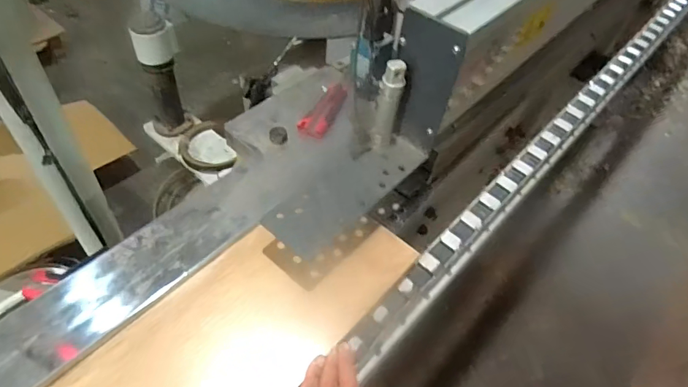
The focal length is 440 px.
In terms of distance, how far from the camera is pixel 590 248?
189.6 cm

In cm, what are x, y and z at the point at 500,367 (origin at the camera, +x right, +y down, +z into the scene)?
(51.1, 57.0, 146.8)

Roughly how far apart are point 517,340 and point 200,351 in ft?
4.37

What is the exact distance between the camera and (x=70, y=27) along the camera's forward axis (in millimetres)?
2037

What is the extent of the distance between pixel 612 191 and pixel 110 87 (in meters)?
2.43

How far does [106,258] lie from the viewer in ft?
1.66

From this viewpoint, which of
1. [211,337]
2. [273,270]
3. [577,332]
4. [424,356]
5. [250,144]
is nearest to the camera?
[211,337]

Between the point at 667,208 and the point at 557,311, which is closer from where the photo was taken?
the point at 557,311

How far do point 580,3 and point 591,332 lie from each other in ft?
4.30

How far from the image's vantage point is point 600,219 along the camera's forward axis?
1.90 meters

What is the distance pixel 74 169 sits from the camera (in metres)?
0.56

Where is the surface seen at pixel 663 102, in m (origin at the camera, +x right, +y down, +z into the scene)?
(1.591, -0.453, 2.269)

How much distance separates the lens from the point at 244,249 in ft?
1.74

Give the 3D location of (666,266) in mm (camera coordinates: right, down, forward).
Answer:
(1249, 283, 1758)

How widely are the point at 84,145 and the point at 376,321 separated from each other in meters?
1.27

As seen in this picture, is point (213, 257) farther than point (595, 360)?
No

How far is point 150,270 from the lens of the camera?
0.50 meters

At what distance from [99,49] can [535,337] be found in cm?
232.4

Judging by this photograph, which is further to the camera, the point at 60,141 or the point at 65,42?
the point at 65,42

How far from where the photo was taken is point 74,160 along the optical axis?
0.55 metres

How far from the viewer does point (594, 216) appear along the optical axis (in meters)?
1.90

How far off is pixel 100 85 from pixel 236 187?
1985 mm

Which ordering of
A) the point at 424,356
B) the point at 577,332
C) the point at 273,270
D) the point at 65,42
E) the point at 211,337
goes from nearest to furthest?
the point at 211,337, the point at 273,270, the point at 424,356, the point at 577,332, the point at 65,42
